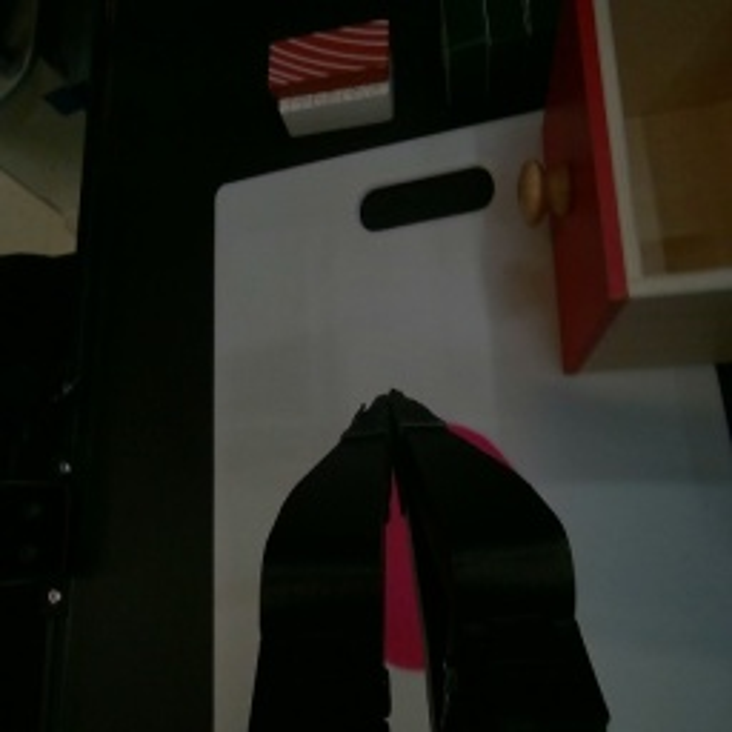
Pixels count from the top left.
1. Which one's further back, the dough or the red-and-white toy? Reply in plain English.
My answer is the red-and-white toy.
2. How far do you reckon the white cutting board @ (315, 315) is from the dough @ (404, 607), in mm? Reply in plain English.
I'd say 127 millimetres.
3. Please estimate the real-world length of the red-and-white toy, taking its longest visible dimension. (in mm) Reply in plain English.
Approximately 71 millimetres.
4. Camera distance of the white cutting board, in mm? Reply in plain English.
Depth: 259 millimetres.
